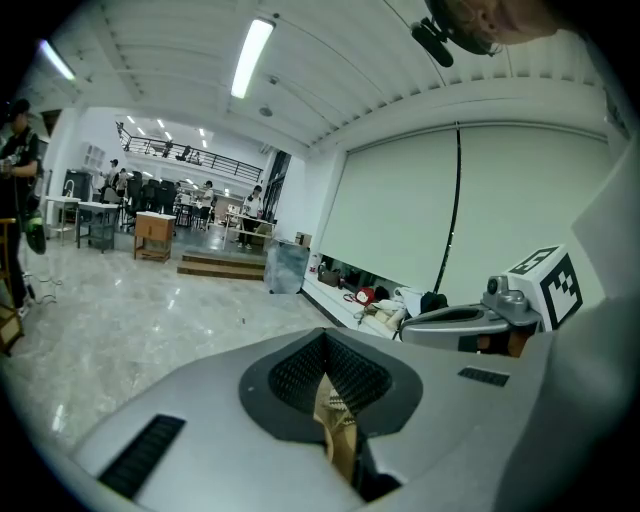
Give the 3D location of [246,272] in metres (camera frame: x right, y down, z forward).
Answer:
(-1.262, 0.308, 2.406)

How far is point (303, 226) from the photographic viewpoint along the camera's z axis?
267.1 centimetres

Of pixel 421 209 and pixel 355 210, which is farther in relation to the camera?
pixel 355 210

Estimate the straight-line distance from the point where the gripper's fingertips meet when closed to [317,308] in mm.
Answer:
2061

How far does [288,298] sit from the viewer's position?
2144 millimetres

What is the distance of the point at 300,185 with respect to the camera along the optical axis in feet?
10.009

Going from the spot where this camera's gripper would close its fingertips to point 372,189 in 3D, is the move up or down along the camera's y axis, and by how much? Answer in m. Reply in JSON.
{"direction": "up", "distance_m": 0.899}

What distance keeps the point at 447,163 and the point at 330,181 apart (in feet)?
5.360

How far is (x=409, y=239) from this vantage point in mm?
1391

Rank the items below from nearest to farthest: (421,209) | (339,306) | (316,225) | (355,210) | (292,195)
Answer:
(421,209), (339,306), (355,210), (316,225), (292,195)

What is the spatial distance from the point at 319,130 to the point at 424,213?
229.6cm

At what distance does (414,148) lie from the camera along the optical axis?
1.365 m

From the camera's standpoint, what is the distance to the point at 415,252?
4.381 ft

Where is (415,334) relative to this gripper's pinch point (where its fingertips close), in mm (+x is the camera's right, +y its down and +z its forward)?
(81, 22, 9)

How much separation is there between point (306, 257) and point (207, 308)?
150.1 centimetres

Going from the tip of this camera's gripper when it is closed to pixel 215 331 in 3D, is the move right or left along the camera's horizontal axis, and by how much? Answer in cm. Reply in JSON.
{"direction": "left", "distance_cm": 91.4}

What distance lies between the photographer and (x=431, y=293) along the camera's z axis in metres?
0.973

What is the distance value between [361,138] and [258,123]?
1983 mm

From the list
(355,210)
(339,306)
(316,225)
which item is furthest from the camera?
(316,225)

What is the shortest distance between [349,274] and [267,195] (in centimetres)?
384.3

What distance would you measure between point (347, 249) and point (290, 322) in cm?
116.2

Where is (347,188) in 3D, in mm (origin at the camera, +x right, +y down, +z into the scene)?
(406, -1005, 2169)

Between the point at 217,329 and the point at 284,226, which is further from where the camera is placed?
the point at 284,226

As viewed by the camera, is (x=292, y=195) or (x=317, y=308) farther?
(x=292, y=195)

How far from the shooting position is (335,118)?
1853mm

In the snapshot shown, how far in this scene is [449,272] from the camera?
3.503 feet

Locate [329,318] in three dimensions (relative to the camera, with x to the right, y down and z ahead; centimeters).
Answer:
(11.0, 81.3, 182.2)
